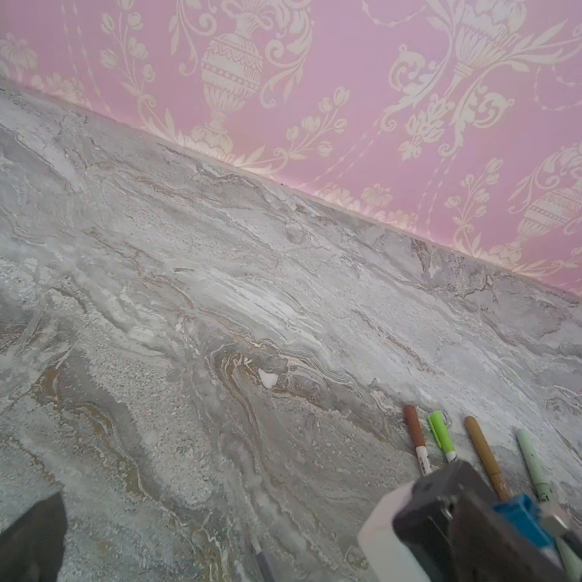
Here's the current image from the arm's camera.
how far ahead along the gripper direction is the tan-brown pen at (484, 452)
about 246 mm
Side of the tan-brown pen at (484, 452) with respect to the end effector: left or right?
right
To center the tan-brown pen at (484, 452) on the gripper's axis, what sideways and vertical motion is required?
right: 245 mm, then down: 252 mm
